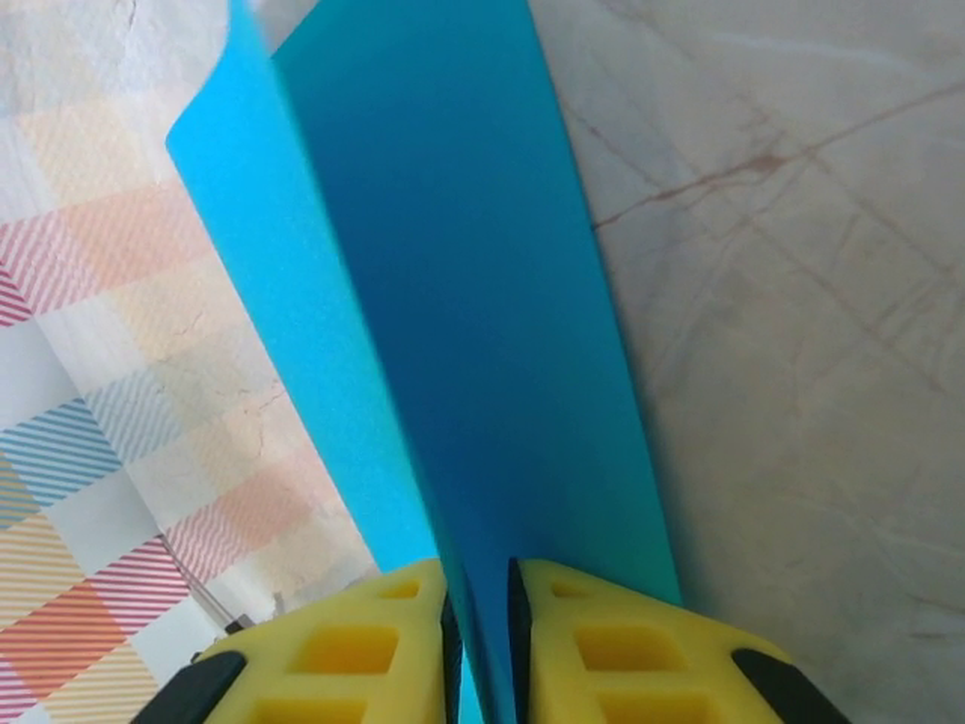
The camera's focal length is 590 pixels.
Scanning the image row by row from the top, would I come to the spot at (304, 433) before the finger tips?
yes

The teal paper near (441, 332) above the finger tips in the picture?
yes

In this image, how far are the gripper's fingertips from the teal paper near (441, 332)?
~47 millimetres

